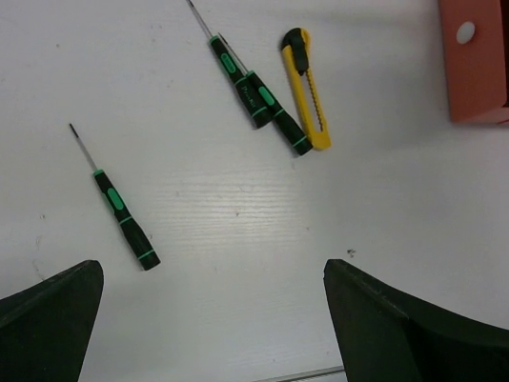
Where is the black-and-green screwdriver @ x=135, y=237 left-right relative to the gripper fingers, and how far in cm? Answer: 7.2 left
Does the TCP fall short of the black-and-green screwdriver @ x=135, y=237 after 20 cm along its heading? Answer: No
